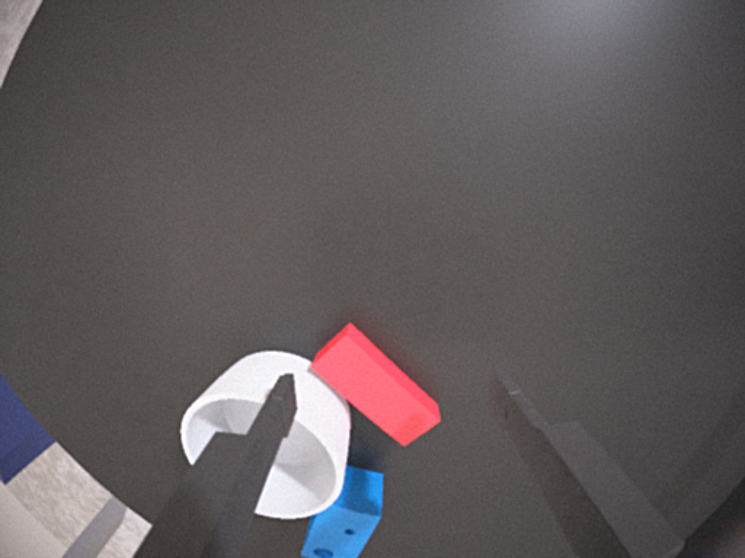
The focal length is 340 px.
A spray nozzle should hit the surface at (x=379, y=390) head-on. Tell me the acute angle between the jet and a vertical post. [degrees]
0°.
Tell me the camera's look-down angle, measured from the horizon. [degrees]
77°.
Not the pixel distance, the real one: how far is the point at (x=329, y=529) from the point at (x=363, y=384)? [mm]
125 mm.
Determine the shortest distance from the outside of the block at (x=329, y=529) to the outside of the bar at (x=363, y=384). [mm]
51 mm.
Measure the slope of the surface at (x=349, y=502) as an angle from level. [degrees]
89°.
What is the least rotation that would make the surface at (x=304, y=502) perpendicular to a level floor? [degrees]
1°.
